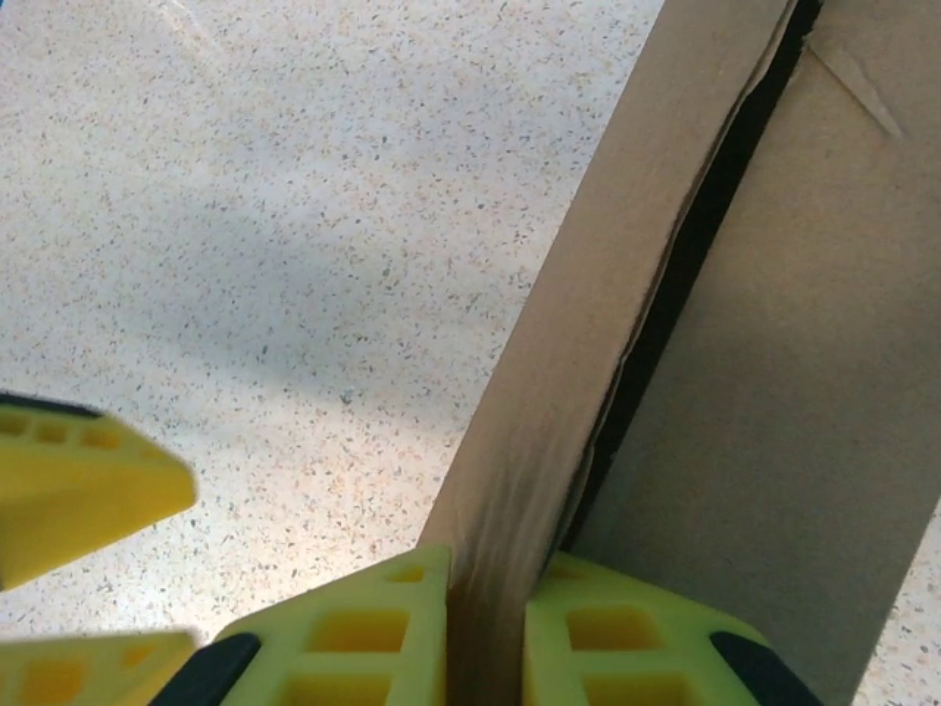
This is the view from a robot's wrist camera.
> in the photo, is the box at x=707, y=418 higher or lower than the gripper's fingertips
Higher.
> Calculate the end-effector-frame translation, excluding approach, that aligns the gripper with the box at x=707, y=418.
2.0 inches to the right, 0.2 inches up.
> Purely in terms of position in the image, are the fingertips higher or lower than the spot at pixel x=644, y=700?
Higher.
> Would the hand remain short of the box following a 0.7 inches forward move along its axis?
Yes.
